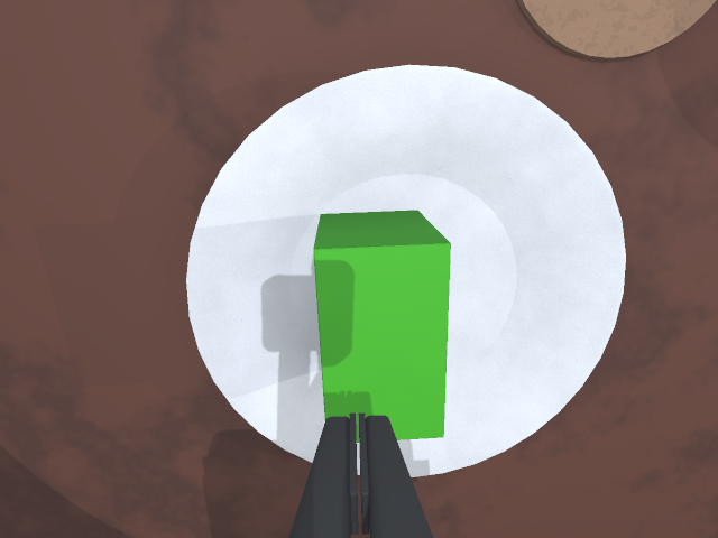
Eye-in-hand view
<question>lateral offset of the plate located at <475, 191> from the gripper fingers?
(A) right: 6 cm
(B) left: 6 cm</question>
<answer>A</answer>
<question>lateral offset of the block from the gripper fingers? A rough figure will do.</question>
<answer>right: 1 cm</answer>
<question>lateral offset of pixel <435, 259> from the gripper fingers?
(A) left: 3 cm
(B) right: 3 cm</question>
<answer>B</answer>
<question>lateral offset of pixel <19, 99> from the gripper fingers?
(A) right: 14 cm
(B) left: 14 cm</question>
<answer>B</answer>
